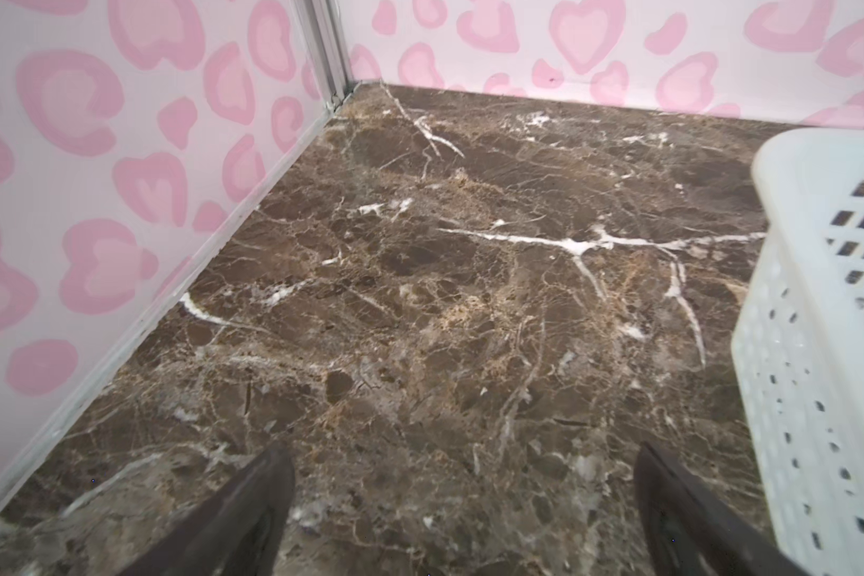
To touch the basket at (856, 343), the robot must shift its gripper 4.0 inches right, 1.1 inches up and 0.4 inches forward.
